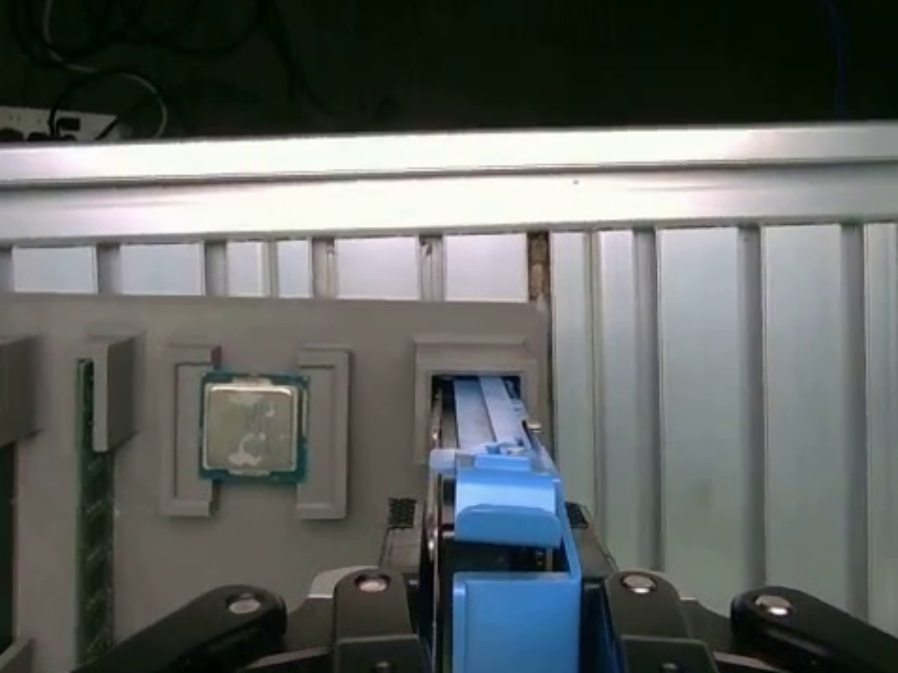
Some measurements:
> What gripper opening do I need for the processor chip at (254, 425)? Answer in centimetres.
about 3.7cm
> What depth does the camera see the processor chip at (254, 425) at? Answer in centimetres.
about 25.6cm
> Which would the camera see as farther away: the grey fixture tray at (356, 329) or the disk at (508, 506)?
the grey fixture tray
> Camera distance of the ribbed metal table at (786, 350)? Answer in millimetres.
about 283mm
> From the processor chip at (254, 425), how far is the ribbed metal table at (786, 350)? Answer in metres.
about 0.199m
